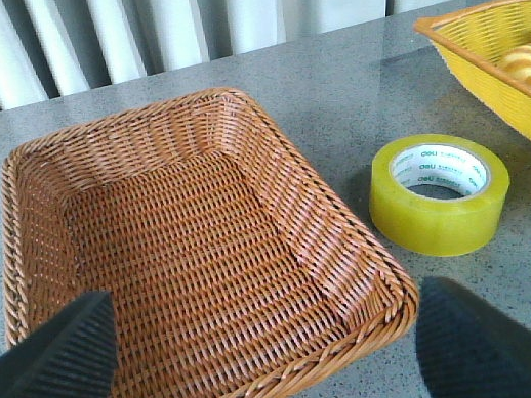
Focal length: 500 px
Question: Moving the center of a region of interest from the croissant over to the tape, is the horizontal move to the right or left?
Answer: left

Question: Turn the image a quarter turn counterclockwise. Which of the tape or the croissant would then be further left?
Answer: the croissant

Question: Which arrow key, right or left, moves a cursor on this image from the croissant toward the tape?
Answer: left

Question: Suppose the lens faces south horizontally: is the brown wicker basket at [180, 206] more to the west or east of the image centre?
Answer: east

